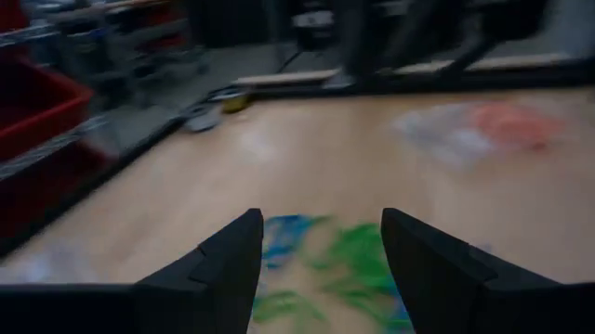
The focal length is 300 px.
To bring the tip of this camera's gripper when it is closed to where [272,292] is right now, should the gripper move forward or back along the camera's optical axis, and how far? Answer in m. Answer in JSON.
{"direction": "forward", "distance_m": 0.149}

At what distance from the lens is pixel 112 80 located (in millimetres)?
3214

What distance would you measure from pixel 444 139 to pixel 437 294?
390mm

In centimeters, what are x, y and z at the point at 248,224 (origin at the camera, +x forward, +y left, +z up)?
(9.0, 1.5, -1.6)

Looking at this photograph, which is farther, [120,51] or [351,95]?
[120,51]

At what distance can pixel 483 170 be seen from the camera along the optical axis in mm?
348

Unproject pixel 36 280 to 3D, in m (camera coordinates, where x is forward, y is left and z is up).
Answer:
(0.316, 0.279, -0.118)

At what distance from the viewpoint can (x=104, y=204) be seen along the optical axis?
1.382ft

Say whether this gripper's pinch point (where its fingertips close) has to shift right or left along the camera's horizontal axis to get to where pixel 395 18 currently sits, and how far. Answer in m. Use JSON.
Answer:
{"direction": "right", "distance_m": 0.062}

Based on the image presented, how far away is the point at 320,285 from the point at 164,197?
26.3 centimetres

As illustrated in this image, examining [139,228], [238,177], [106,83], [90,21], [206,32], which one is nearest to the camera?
[139,228]

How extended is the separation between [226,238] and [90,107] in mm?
1304

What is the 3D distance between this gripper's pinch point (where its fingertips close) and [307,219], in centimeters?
21.9

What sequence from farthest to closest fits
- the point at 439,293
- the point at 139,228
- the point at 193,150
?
1. the point at 193,150
2. the point at 139,228
3. the point at 439,293

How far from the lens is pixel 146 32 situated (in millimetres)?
3140

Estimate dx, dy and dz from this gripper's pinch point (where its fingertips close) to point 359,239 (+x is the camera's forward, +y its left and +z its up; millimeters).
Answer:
(170, -46, -46)

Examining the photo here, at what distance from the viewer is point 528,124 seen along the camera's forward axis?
414mm

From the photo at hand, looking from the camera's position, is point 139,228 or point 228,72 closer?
point 139,228

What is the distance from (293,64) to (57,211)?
10.107 feet

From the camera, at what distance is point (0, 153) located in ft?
2.868

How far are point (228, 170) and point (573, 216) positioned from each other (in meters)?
0.397

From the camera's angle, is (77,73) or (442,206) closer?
(442,206)

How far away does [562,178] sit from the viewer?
315 mm

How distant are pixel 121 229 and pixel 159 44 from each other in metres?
3.727

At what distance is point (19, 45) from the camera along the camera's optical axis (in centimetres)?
91.3

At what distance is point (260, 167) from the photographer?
0.436 m

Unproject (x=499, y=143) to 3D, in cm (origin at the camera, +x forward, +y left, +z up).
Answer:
(38.7, -26.0, 3.4)
